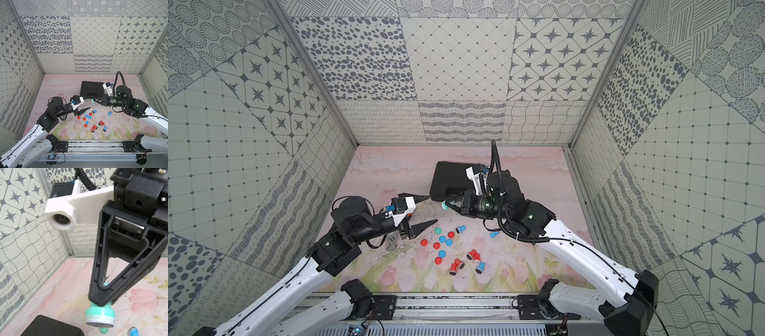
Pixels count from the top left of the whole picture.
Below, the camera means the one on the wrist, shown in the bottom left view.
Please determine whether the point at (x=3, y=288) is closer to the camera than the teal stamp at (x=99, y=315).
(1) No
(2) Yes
1
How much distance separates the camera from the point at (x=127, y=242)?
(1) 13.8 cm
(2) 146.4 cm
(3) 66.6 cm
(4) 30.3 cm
1
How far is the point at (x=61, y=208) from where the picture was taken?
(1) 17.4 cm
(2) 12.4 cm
1
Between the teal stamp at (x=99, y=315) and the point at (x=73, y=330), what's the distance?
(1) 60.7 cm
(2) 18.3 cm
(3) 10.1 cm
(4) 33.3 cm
4
